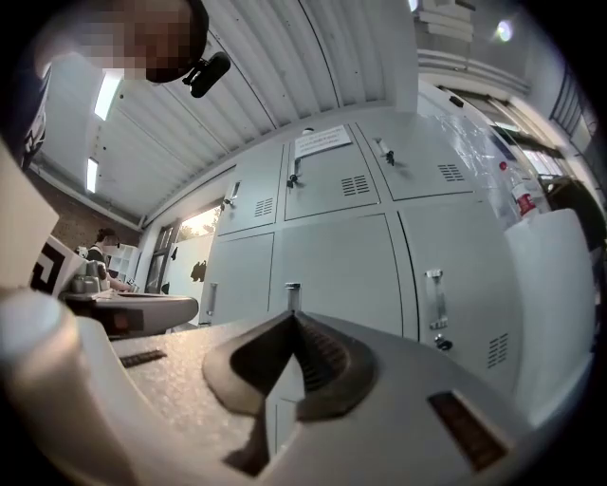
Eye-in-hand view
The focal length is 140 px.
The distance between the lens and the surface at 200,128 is 121.9 centimetres.
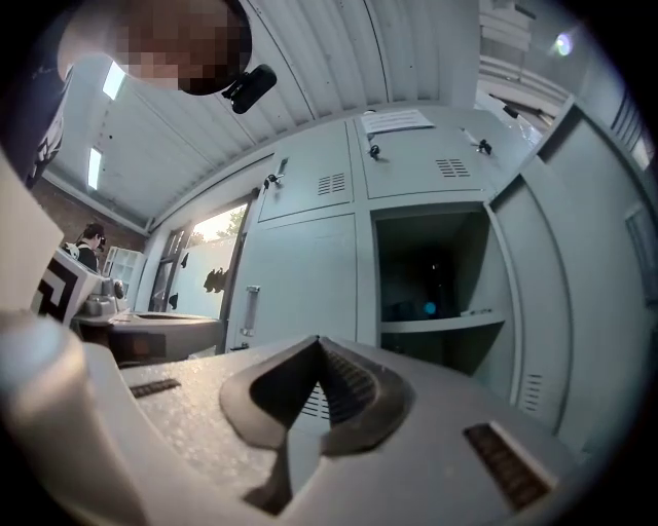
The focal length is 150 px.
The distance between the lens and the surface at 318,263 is 29.1 centimetres.
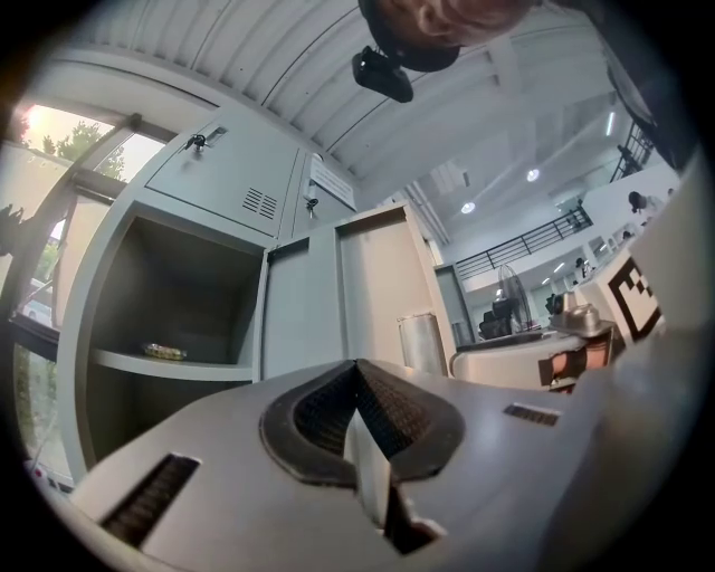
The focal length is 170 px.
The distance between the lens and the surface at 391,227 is 22.2 centimetres.
